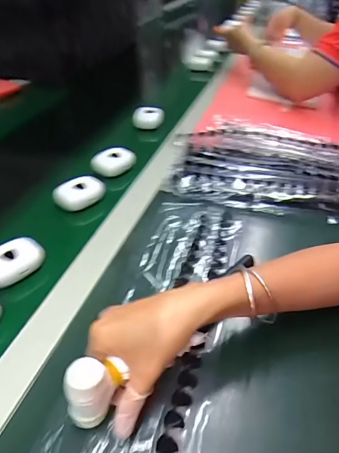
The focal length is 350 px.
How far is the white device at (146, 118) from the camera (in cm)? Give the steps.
Edges: (132, 117), (164, 117)
Physical span ≈ 6.1 cm
Span in pixels = 164 − 132 = 32 px
Depth = focal length × physical span ÷ span in pixels = 350 × 6.1 ÷ 32 = 66.7 cm
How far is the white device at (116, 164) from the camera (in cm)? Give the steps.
Edges: (93, 171), (134, 153)
Physical span ≈ 7.0 cm
Span in pixels = √((134 − 93)² + (171 − 153)²) = 45 px
Depth = focal length × physical span ÷ span in pixels = 350 × 7.0 ÷ 45 = 54.4 cm
